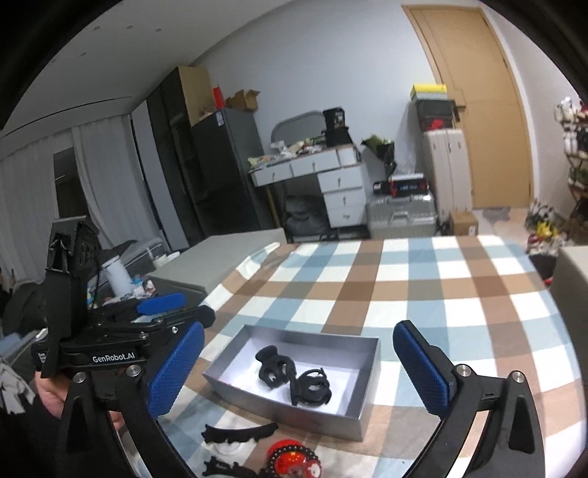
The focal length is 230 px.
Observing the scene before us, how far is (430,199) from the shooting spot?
3.993 ft

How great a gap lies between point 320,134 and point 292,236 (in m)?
1.003

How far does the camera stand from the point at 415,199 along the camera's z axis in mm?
1258

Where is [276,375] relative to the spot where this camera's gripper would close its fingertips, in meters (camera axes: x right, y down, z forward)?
(-0.029, 0.107, 0.116)

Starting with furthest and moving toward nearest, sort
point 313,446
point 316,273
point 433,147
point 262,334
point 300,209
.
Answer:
point 300,209, point 433,147, point 316,273, point 262,334, point 313,446

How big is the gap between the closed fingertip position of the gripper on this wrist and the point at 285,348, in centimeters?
17.8

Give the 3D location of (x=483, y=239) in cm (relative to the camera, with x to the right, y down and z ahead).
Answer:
(45.2, -4.0, 42.3)

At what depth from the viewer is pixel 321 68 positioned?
5.269 feet

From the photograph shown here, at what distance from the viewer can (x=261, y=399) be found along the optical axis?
0.600ft

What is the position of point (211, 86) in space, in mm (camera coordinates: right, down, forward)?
(-1102, -2103, 2082)

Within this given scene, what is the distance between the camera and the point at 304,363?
0.923 ft

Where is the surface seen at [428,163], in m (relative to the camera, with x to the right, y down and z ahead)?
(0.988, -0.713, 1.442)

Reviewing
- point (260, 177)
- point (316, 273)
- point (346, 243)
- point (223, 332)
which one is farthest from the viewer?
point (260, 177)

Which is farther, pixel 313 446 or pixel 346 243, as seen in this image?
pixel 346 243

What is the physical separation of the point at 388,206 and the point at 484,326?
1.247 metres

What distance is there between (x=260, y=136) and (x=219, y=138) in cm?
52.8

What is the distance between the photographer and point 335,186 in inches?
66.86

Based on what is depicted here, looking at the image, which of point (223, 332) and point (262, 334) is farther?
point (223, 332)

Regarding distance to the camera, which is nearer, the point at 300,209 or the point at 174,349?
the point at 174,349

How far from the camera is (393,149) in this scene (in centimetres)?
160.8

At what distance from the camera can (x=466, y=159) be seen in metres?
1.137

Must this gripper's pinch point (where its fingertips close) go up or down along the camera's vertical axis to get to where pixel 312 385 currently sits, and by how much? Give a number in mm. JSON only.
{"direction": "down", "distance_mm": 110}

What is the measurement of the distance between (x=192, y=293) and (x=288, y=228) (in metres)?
1.609

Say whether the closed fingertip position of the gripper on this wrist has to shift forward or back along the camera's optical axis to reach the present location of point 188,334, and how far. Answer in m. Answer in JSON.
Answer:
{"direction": "back", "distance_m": 0.038}

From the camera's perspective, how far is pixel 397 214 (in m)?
1.355

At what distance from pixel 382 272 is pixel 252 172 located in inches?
70.81

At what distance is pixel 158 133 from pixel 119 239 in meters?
1.545
